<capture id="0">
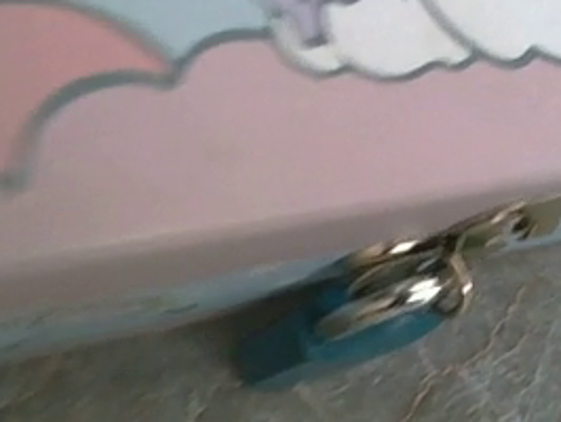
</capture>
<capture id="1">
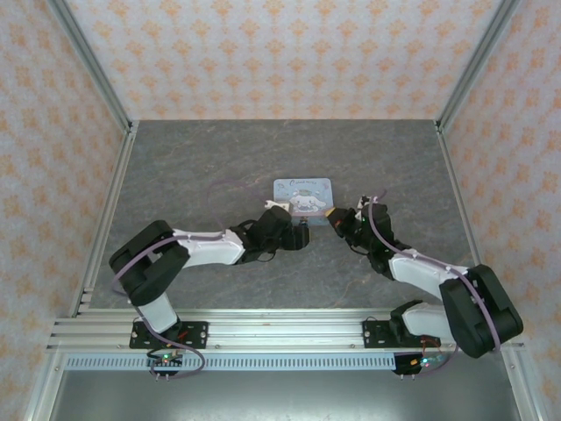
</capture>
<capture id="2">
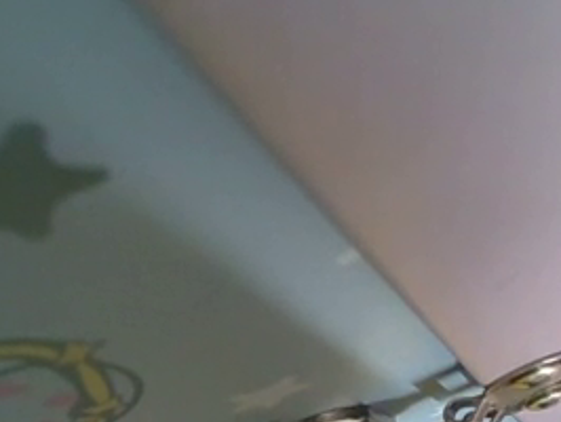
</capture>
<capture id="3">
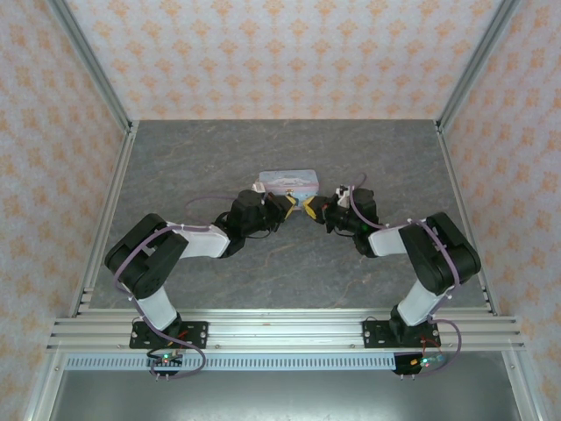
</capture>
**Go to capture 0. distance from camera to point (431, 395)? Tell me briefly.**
Roughly 5.8 inches.

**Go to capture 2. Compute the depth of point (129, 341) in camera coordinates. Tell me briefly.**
It's roughly 2.7 inches from the lens.

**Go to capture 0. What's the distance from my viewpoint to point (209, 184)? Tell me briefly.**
About 2.3 inches from the camera.

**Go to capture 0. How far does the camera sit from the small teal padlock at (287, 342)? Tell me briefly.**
Depth: 4.6 inches.

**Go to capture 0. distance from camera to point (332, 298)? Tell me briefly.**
The camera is 4.3 inches from point (332, 298).

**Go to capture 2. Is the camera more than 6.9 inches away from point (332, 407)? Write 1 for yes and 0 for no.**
0

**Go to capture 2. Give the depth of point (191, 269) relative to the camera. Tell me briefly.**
Depth: 2.5 inches.

